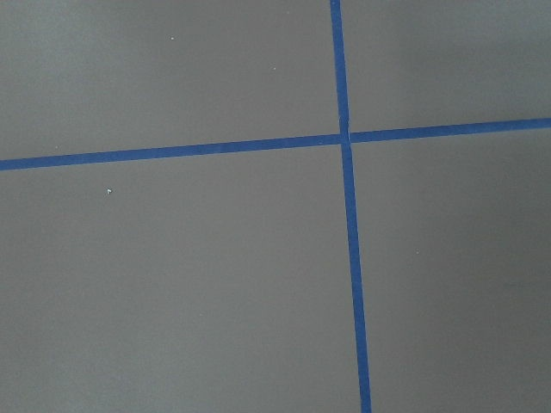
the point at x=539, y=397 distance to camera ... 0.388m
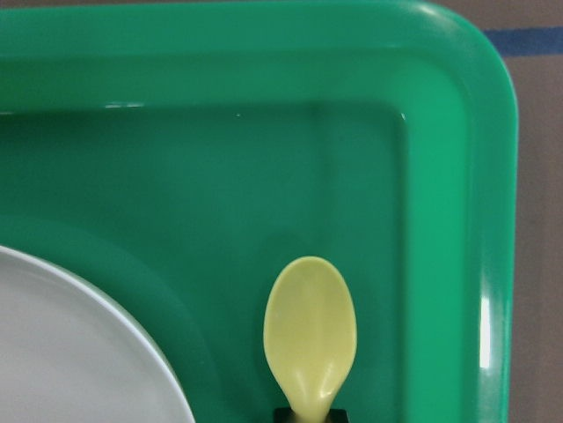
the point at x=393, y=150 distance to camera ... 0.153m
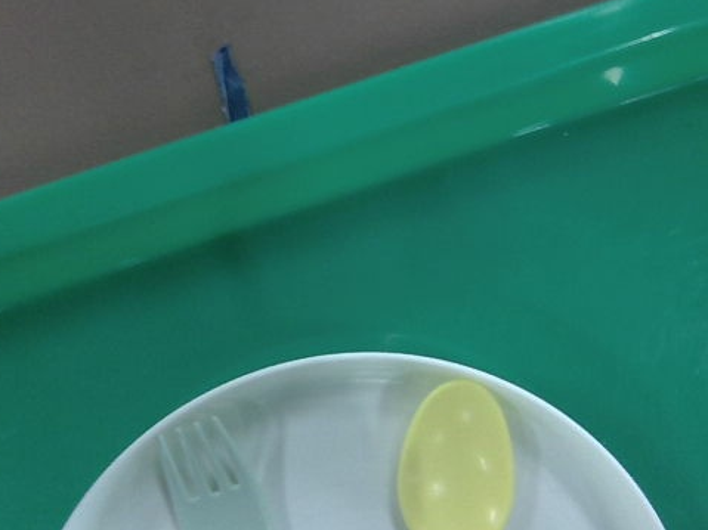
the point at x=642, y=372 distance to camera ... 0.209m
